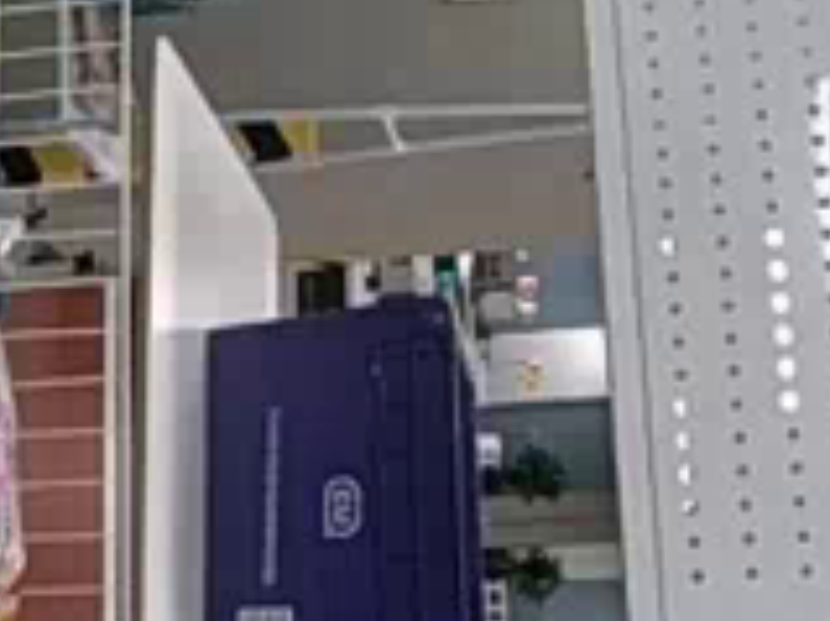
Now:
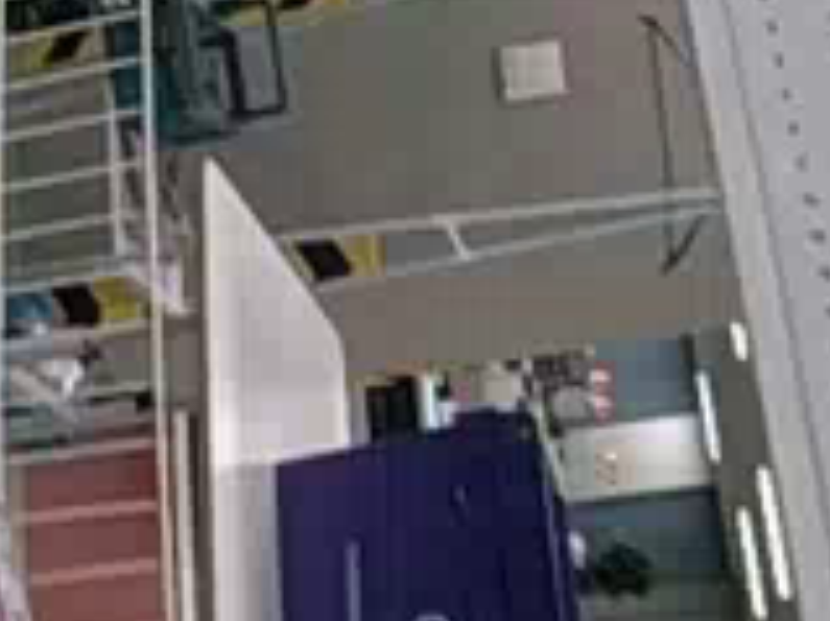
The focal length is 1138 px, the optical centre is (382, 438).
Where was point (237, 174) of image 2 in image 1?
[189, 53]
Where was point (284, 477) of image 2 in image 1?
[215, 341]
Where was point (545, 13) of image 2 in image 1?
out of view
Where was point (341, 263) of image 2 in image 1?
[281, 145]
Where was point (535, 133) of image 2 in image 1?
[477, 33]
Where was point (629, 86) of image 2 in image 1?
out of view
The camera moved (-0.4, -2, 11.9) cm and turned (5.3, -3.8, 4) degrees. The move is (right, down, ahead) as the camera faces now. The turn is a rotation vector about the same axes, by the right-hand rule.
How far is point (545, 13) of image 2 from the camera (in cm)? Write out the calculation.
In image 1: out of view, so can't triangulate
Depth: about 234.6 cm
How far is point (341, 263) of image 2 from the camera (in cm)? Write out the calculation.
In image 1: (281, 145)
Lens distortion: small
With the camera's turn undone = (281, 145) rotated by (-5.3, 3.8, -4) degrees = (342, 261)
Disparity in y = 261 - 263 = -2 px, too small to triangulate
Depth: about 229.8 cm
